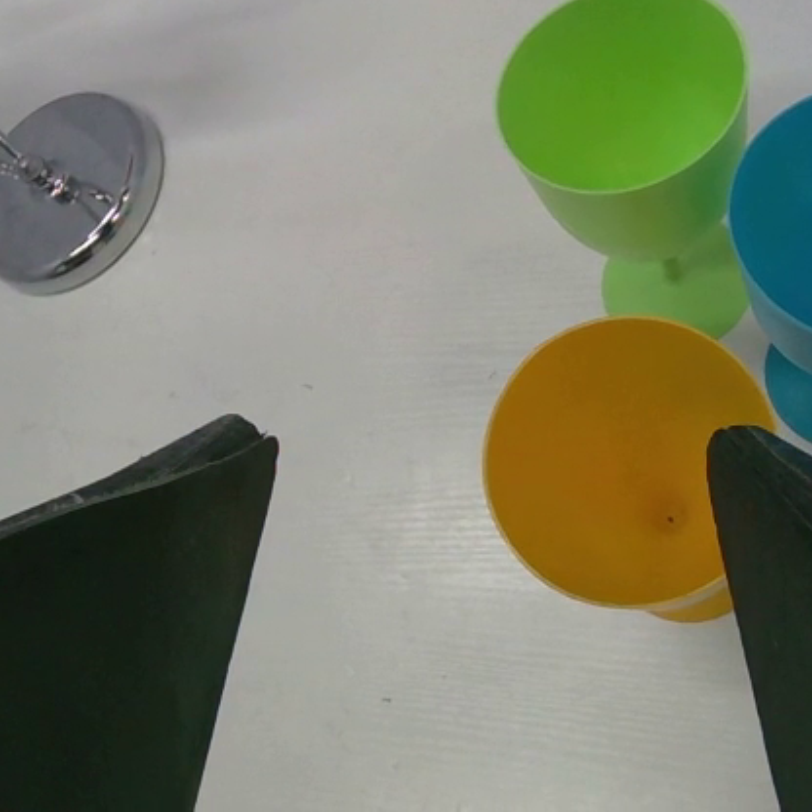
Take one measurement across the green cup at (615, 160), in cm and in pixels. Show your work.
True span ≈ 7.6 cm
Opposite edges: (518, 160), (738, 160)
Span in pixels = 738 - 518 = 220 px
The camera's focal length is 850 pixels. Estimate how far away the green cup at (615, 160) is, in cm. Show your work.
Depth = focal length × true span / span in pixels = 850 × 7.6 / 220 = 29.4 cm
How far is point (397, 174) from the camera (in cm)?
49.9
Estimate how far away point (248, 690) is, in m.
0.420
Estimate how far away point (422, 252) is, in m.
0.475
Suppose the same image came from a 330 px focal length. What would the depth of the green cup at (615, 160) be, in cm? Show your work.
Depth = focal length × true span / span in pixels = 330 × 7.6 / 220 = 11.4 cm
